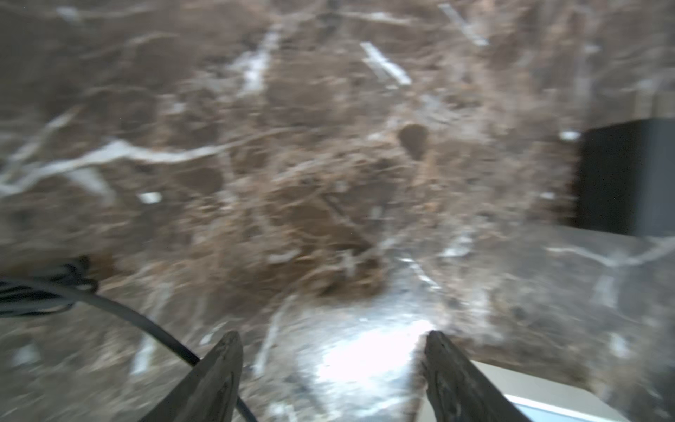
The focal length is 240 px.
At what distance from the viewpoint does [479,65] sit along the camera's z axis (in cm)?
11.5

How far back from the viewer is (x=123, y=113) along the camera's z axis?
0.099 meters

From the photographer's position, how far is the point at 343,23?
0.347 ft

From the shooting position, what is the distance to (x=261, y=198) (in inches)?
4.26

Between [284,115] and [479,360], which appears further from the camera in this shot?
[479,360]

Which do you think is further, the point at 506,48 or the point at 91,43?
the point at 506,48

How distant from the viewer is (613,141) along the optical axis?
112mm

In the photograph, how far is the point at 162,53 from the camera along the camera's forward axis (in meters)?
0.098

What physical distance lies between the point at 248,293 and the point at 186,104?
8.2 centimetres

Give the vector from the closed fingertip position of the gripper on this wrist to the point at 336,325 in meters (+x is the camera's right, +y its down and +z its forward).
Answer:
(0.002, 0.003, 0.023)

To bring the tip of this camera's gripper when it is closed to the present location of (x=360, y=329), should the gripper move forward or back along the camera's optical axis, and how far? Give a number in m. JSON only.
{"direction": "forward", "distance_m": 0.025}

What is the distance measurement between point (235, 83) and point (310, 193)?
0.181 ft

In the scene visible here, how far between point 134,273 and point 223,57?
0.316 ft

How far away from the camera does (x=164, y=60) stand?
9.9 cm

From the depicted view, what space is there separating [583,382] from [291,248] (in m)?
0.185

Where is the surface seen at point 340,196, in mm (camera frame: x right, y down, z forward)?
(3, -6, 112)

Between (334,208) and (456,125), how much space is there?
0.071 meters

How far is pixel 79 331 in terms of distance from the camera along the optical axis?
0.103 metres

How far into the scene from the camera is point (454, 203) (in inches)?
4.70

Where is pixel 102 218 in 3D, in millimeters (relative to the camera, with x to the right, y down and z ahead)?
(-99, 3, 101)

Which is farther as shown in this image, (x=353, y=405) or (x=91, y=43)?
(x=353, y=405)

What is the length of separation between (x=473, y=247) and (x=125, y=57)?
0.582 ft

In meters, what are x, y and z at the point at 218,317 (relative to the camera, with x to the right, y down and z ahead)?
(-0.054, 0.046, 0.110)

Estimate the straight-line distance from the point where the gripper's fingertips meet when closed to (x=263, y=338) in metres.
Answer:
0.039

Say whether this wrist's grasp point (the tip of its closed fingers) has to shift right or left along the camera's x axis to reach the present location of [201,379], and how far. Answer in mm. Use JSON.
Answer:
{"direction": "left", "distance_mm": 38}
